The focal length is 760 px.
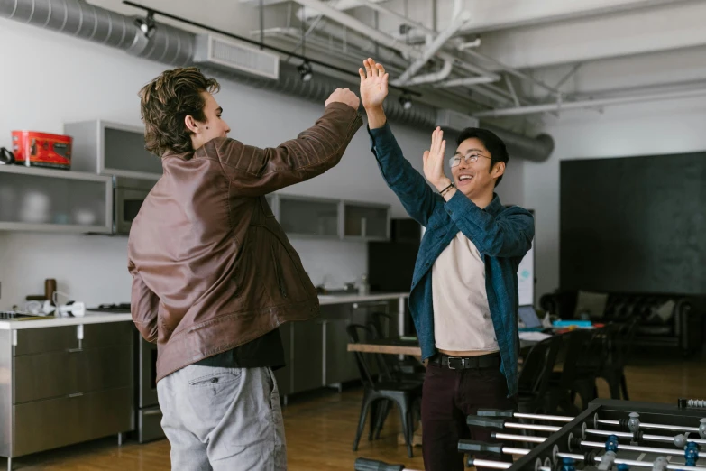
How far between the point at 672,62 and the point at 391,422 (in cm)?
745

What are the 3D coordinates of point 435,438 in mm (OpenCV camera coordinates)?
(270, 666, 2504)

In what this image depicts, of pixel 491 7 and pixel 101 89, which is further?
pixel 491 7

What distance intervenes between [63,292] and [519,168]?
9.05 m

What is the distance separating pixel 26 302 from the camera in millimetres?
5289

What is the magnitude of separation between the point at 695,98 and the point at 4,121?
9.77 m

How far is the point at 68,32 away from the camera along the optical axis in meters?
5.29

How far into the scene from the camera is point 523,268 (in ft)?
24.8

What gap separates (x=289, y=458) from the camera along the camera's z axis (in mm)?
4938

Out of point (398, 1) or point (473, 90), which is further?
point (473, 90)

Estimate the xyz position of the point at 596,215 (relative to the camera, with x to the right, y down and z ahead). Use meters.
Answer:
(3.76, -0.31, 11.75)

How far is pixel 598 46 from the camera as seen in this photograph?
8.62 meters

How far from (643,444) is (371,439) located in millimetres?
3871

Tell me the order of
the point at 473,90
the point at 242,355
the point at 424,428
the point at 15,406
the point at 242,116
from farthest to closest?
the point at 473,90
the point at 242,116
the point at 15,406
the point at 424,428
the point at 242,355

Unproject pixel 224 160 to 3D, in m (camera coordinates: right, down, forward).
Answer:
(-0.30, -0.18, 1.77)

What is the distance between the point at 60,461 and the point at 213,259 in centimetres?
380

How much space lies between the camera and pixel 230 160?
1.78 m

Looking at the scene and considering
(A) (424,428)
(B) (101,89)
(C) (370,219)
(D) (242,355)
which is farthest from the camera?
(C) (370,219)

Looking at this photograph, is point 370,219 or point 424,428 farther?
point 370,219

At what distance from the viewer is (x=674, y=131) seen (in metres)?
11.5

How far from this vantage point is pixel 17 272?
17.8 feet

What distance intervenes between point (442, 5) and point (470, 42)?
0.60m

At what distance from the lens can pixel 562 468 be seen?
4.72ft
